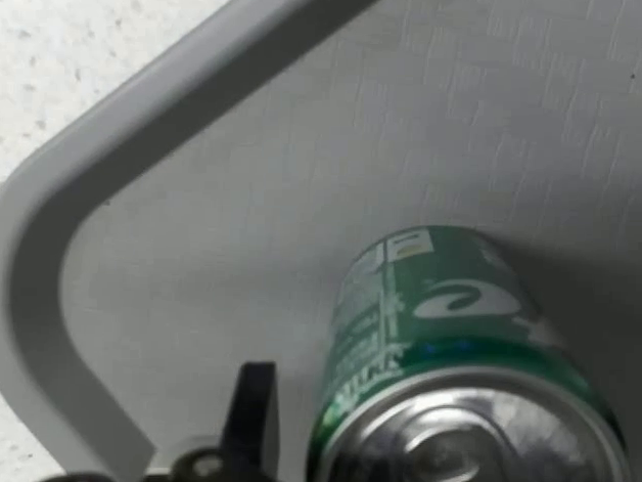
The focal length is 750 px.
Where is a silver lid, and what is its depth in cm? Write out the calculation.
Location: (478, 462)
Endpoints: (315, 476), (620, 447)
Apparent size = sqrt((620 - 315)^2 + (476 - 447)^2) = 306 px
True size ≈ 5.0 cm
Distance = focal length * true size / apparent size = 750 * 5.0 / 306 = 12.3 cm
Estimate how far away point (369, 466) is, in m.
0.124
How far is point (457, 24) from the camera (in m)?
0.199
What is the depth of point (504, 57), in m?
0.201
